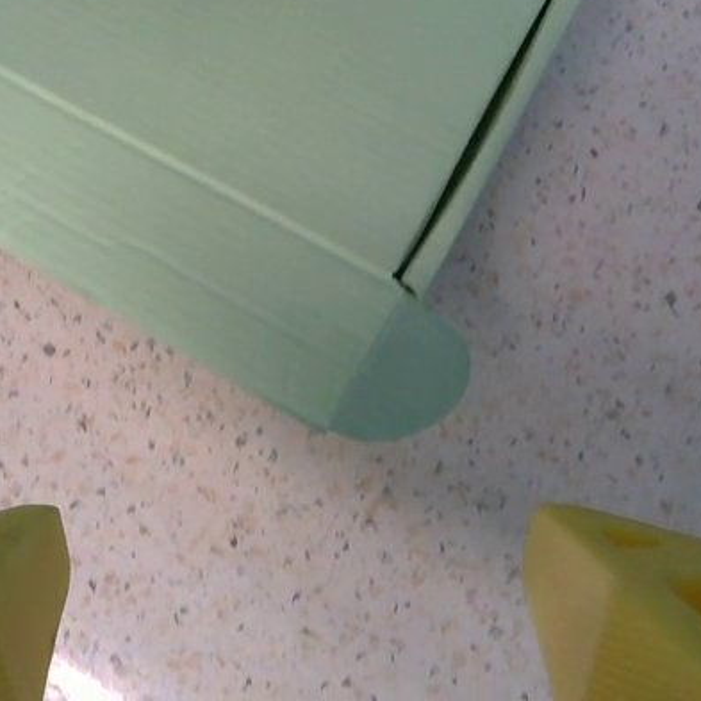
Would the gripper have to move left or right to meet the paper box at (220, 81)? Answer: left
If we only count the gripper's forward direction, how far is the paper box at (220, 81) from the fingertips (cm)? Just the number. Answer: 11.6
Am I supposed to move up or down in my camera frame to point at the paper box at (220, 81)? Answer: up
